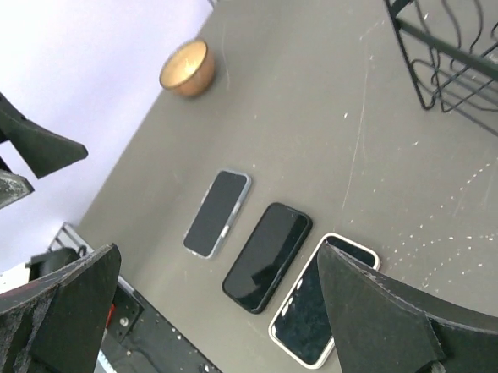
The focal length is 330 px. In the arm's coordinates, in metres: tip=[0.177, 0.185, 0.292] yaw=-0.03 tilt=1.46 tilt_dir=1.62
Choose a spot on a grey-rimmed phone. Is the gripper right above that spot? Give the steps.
Grey-rimmed phone: at (217, 213)
Spot straight below the gripper: (368, 343)
Error right in the picture ≈ -0.188 m
Error up in the picture ≈ 0.214 m
Picture right, in the arm's axes = (cos(yaw), sin(yaw)) = (cos(-0.03), sin(-0.03)) = (1.000, -0.030)
Picture up, in the arm's axes = (-sin(yaw), cos(yaw)) = (0.030, 1.000)
Move = error right × picture right + error up × picture up = -0.188 × (1.000, -0.030) + 0.214 × (0.030, 1.000) = (-0.182, 0.220) m
Target = tip + move = (0.177, 0.185) + (-0.182, 0.220) = (-0.005, 0.405) m
Length of the move = √((-0.182)² + 0.220²) = 0.286 m
Lined up (within 0.02 m)? 0.286 ≥ 0.02, so no
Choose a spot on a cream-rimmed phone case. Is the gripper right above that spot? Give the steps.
Cream-rimmed phone case: at (303, 315)
Spot straight below the gripper: (368, 343)
Error right in the picture ≈ -0.064 m
Error up in the picture ≈ 0.037 m
Picture right, in the arm's axes = (cos(yaw), sin(yaw)) = (cos(-0.03), sin(-0.03)) = (1.000, -0.030)
Picture up, in the arm's axes = (-sin(yaw), cos(yaw)) = (0.030, 1.000)
Move = error right × picture right + error up × picture up = -0.064 × (1.000, -0.030) + 0.037 × (0.030, 1.000) = (-0.063, 0.039) m
Target = tip + move = (0.177, 0.185) + (-0.063, 0.039) = (0.114, 0.224) m
Length of the move = √((-0.063)² + 0.039²) = 0.074 m
Lined up (within 0.02 m)? 0.074 ≥ 0.02, so no
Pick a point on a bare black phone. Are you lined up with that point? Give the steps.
Bare black phone: at (267, 255)
Spot straight below the gripper: (368, 343)
Error right in the picture ≈ -0.107 m
Error up in the picture ≈ 0.125 m
Picture right, in the arm's axes = (cos(yaw), sin(yaw)) = (cos(-0.03), sin(-0.03)) = (1.000, -0.030)
Picture up, in the arm's axes = (-sin(yaw), cos(yaw)) = (0.030, 1.000)
Move = error right × picture right + error up × picture up = -0.107 × (1.000, -0.030) + 0.125 × (0.030, 1.000) = (-0.103, 0.128) m
Target = tip + move = (0.177, 0.185) + (-0.103, 0.128) = (0.074, 0.313) m
Length of the move = √((-0.103)² + 0.128²) = 0.164 m
Lined up (within 0.02 m)? 0.164 ≥ 0.02, so no
